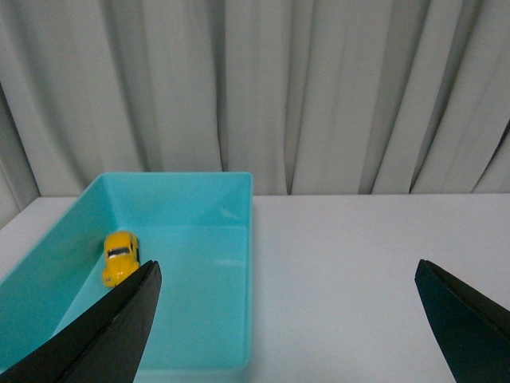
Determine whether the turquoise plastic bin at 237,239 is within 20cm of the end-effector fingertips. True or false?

false

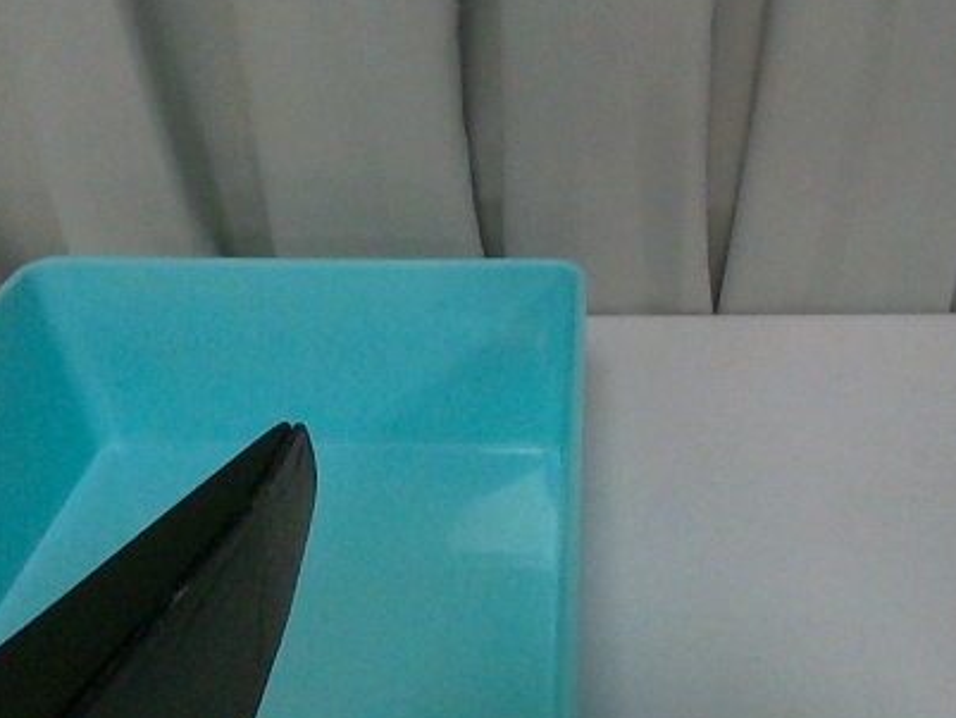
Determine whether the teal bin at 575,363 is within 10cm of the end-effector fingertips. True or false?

false

